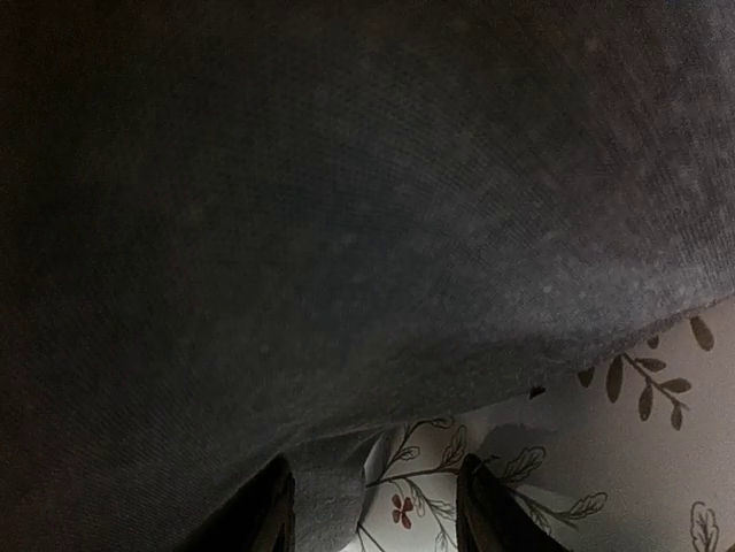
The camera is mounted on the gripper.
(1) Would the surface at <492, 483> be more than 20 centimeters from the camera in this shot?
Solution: no
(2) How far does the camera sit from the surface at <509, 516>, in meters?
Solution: ~0.062 meters
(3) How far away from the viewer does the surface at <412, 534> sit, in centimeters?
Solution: ~10.6 centimeters
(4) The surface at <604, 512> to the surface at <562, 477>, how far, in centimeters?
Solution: ~1.4 centimeters
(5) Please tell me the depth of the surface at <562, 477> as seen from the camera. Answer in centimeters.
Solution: ~7.4 centimeters
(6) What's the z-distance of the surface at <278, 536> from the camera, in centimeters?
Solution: ~7.5 centimeters
